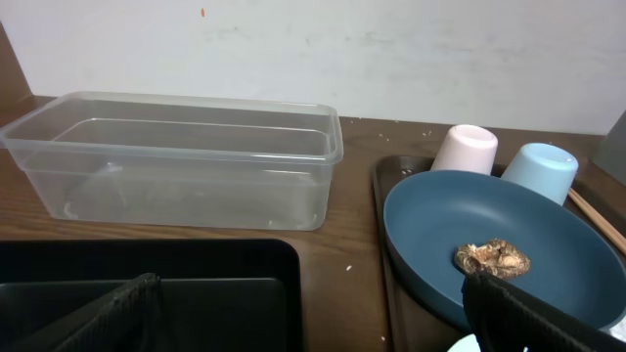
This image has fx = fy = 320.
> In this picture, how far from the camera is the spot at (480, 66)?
Roughly 55.1 cm from the viewpoint.
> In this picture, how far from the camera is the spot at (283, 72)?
Roughly 56.0 cm from the viewpoint.
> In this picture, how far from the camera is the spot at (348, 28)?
Roughly 52.1 cm from the viewpoint.
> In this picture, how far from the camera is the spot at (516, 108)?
Roughly 58.9 cm from the viewpoint.
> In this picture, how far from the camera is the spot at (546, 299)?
Roughly 27.8 cm from the viewpoint.
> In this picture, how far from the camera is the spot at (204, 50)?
Roughly 54.2 cm from the viewpoint.
